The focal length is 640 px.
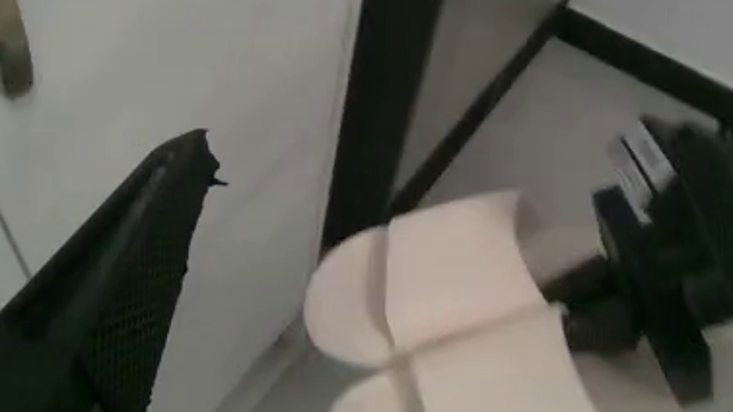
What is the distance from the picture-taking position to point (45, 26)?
268 millimetres

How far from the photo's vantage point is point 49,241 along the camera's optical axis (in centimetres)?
31.7

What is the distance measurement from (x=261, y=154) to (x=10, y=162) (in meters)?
0.193

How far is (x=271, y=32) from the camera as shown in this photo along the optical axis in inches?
15.99

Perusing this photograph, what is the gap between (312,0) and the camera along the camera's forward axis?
0.430 meters

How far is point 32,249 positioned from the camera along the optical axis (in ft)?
1.015

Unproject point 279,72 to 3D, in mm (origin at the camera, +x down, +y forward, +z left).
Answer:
(-91, 433, 60)

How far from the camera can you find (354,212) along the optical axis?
32.51 inches

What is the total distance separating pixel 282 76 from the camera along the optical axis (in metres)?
0.437

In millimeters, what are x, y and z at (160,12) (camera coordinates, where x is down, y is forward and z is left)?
(-98, 321, 104)

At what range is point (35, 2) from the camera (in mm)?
260

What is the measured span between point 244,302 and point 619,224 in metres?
0.335

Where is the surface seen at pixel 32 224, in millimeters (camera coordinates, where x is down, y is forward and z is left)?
(8, 303, 156)

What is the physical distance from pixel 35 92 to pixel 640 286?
0.888 feet

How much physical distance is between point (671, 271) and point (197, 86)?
26.6 cm

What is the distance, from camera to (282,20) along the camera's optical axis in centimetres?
41.2
